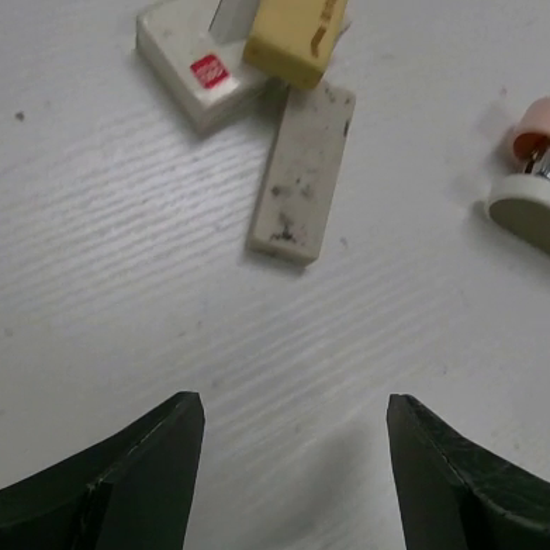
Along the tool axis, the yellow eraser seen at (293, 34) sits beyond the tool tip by 7.1 centimeters.
